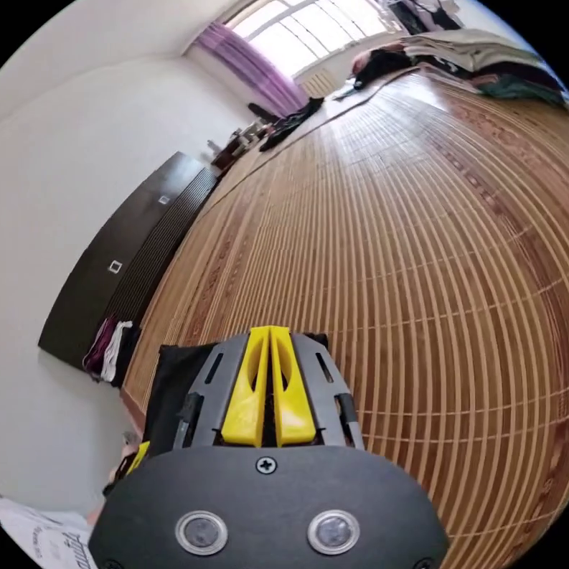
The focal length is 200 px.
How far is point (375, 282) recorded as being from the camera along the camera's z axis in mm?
214

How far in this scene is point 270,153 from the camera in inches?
36.69

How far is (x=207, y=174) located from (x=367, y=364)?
238.2 centimetres

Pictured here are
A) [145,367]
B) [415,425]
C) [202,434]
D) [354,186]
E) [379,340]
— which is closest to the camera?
[202,434]

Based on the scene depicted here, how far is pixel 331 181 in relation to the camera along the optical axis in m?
0.39

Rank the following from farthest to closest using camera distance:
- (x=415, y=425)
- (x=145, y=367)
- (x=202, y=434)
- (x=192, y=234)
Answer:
1. (x=192, y=234)
2. (x=145, y=367)
3. (x=415, y=425)
4. (x=202, y=434)

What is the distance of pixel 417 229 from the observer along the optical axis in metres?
0.21

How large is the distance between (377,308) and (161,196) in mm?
1938

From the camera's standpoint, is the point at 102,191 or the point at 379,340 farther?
the point at 102,191

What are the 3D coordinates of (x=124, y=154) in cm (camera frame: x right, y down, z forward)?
(-144.6, -126.6, 130.1)

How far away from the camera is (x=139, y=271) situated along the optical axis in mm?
1235

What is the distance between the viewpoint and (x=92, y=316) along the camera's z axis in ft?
3.01

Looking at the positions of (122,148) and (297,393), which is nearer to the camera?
(297,393)

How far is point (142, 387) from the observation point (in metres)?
0.51

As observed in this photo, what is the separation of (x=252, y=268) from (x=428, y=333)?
33.0 centimetres

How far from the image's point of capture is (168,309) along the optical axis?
68.8cm

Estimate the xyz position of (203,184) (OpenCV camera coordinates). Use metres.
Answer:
(-0.815, -1.050, 1.869)

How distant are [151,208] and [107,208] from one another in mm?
371

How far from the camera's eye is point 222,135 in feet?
7.63

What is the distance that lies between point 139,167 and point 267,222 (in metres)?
1.85

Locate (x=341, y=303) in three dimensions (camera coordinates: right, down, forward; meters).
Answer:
(0.067, 0.021, 0.230)

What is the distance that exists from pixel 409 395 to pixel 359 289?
12.3cm

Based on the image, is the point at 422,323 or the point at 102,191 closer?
the point at 422,323
